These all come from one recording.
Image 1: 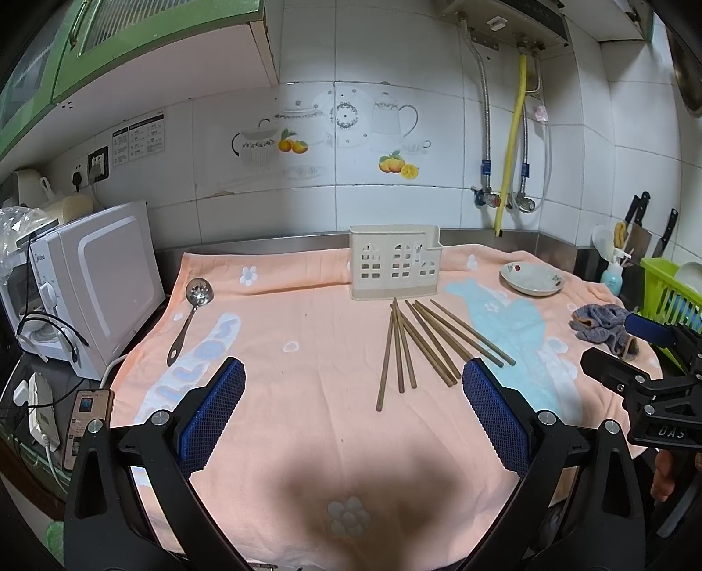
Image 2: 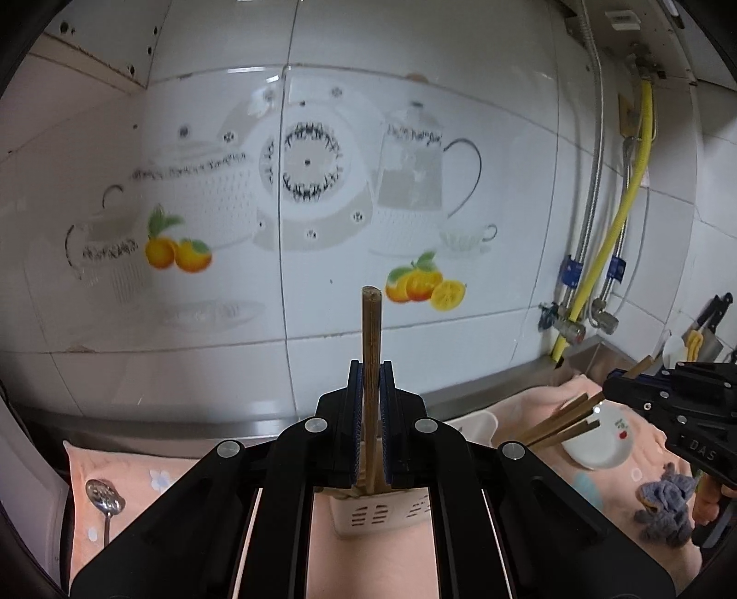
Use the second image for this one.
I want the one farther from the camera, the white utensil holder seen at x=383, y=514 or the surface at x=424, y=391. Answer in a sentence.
Of the pair the white utensil holder seen at x=383, y=514 and the surface at x=424, y=391, the one farther out is the surface at x=424, y=391.
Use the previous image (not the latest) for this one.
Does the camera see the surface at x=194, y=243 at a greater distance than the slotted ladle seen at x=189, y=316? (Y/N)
Y
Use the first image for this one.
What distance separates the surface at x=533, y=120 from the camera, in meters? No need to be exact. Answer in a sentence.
The surface at x=533, y=120 sits 0.57 m from the camera.
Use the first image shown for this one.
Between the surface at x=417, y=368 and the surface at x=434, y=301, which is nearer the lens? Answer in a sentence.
Looking at the surface at x=434, y=301 and the surface at x=417, y=368, what sits nearer the lens is the surface at x=417, y=368.
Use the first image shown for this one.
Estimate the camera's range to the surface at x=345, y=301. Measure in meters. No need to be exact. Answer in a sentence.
The surface at x=345, y=301 has a depth from the camera of 0.55 m.
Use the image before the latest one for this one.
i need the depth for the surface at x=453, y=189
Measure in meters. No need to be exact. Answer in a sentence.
Along the camera's viewing axis, the surface at x=453, y=189 is 0.63 m out.
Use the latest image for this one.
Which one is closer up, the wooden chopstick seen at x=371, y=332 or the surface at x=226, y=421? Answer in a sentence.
Between the wooden chopstick seen at x=371, y=332 and the surface at x=226, y=421, the lens is nearest to the wooden chopstick seen at x=371, y=332.
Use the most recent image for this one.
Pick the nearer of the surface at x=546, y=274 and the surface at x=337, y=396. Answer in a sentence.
Of the surface at x=546, y=274 and the surface at x=337, y=396, the camera is closer to the surface at x=337, y=396.
